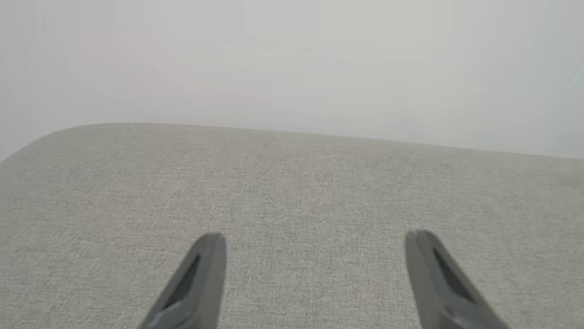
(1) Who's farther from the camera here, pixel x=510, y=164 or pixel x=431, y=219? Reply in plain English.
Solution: Of the two, pixel x=510, y=164 and pixel x=431, y=219, the farther is pixel x=510, y=164.
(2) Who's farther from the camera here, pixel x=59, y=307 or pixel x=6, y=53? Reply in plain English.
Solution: Of the two, pixel x=59, y=307 and pixel x=6, y=53, the farther is pixel x=6, y=53.
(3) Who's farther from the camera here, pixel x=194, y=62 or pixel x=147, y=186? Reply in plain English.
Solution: Of the two, pixel x=194, y=62 and pixel x=147, y=186, the farther is pixel x=194, y=62.
